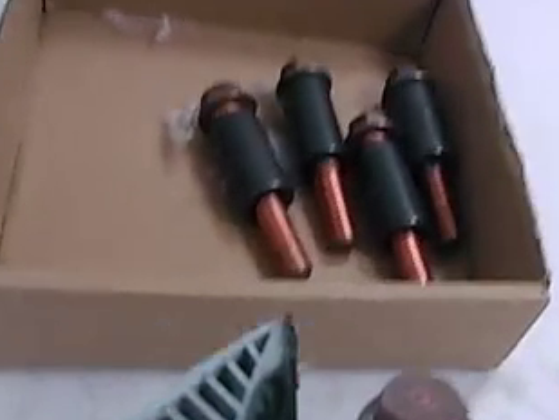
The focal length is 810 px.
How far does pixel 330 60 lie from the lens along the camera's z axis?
1.111 feet

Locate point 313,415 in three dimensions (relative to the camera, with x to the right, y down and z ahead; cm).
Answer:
(1.0, 6.0, 24.0)

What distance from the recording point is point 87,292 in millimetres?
213

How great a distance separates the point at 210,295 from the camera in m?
0.215

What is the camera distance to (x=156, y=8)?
1.068 feet

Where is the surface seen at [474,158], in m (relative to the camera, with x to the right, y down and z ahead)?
(0.069, -0.018, 0.285)

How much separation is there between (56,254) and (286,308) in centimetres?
8.4

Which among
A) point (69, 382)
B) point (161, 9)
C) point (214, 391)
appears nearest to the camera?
point (214, 391)

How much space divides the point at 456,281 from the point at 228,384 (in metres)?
0.171

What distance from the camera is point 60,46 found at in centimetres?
32.1

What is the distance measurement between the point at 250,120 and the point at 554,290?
12.3cm

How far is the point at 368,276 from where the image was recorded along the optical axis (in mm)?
274

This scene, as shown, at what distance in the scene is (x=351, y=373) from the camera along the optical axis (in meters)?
0.250

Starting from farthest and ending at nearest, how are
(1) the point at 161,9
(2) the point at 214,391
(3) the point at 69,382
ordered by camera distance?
(1) the point at 161,9 → (3) the point at 69,382 → (2) the point at 214,391

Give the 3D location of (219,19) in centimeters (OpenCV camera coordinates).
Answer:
(-2.4, -7.7, 33.0)

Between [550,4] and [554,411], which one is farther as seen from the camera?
[550,4]

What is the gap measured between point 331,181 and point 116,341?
0.094 m

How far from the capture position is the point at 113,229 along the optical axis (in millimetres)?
271

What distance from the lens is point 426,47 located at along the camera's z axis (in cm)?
34.0

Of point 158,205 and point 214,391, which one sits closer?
point 214,391

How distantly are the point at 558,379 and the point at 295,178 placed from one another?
0.112m

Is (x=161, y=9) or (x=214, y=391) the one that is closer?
(x=214, y=391)

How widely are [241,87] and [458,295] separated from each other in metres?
0.138
